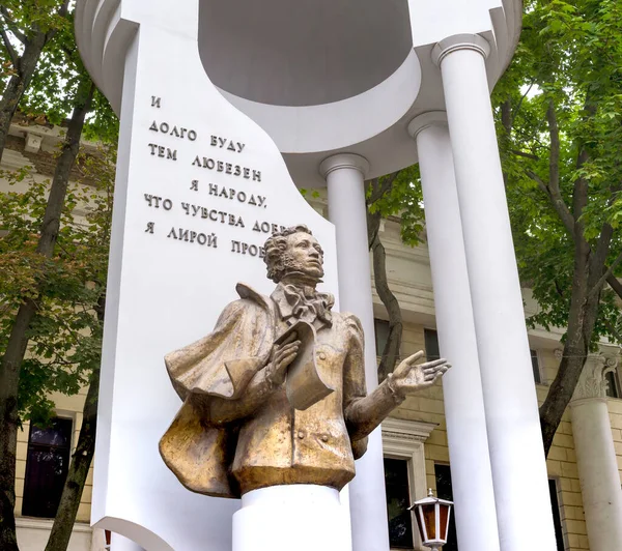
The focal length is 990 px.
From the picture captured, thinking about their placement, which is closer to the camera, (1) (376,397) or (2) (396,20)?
(1) (376,397)

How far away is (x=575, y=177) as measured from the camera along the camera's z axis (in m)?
13.3

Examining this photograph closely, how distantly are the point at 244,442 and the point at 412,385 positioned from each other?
3.21 ft

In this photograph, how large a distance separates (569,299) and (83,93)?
8.71 m

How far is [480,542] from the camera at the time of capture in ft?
26.5

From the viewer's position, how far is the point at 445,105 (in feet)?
30.8

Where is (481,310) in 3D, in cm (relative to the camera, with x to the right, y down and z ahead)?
(133, 27, 772)

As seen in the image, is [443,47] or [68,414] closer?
[443,47]

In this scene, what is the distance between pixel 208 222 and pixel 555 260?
9959 millimetres

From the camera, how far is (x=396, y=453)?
21391 millimetres

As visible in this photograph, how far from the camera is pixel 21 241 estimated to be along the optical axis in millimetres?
13969

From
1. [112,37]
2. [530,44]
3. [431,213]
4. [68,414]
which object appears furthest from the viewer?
[68,414]

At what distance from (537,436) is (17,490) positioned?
505 inches

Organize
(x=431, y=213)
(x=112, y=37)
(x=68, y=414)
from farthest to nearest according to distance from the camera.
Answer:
(x=68, y=414), (x=431, y=213), (x=112, y=37)

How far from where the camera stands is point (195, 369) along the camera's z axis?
550cm

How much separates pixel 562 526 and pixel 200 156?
17977 millimetres

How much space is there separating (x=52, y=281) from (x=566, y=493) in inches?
578

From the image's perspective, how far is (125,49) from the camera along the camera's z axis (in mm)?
8227

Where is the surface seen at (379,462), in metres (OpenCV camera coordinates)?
(0.63, 1.70, 9.00)

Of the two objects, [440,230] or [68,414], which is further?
[68,414]

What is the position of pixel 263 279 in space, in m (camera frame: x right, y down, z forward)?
(-0.36, 0.03, 7.56)

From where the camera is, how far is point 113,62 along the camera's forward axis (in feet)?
27.5

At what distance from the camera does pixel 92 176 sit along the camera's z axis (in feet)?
52.2
